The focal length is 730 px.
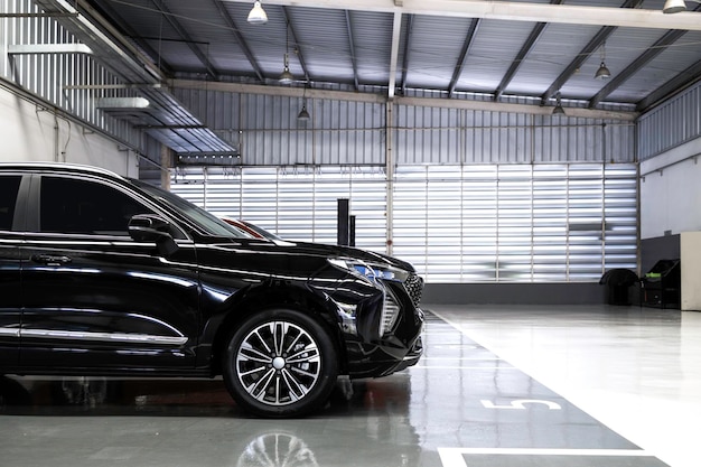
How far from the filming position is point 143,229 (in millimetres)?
4492

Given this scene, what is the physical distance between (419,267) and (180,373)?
64.5 feet

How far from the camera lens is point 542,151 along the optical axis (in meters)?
24.2

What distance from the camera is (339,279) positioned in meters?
4.71

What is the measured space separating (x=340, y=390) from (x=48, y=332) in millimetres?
2308

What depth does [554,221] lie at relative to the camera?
78.0 feet

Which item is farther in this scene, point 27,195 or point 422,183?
point 422,183

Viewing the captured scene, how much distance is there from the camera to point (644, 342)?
34.1ft

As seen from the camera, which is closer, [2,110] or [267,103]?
[2,110]

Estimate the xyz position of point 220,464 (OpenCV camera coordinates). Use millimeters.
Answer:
(-638, 1128, 3576)

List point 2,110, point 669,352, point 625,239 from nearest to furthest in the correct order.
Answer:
point 669,352 → point 2,110 → point 625,239

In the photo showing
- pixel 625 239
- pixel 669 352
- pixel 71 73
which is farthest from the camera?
pixel 625 239

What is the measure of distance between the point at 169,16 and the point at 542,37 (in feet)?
29.9

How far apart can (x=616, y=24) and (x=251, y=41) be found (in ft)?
32.1

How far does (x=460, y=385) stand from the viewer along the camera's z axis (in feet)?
20.1

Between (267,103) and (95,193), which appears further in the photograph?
(267,103)

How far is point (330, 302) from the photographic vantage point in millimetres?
4660

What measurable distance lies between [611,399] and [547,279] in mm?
18727

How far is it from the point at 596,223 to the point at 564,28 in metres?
8.97

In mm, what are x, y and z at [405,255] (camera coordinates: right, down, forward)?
(1813, 732, 23922)

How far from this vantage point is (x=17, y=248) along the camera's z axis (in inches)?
185

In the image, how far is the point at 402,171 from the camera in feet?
79.6

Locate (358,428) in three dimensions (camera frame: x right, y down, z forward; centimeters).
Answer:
(5, 118, 443)
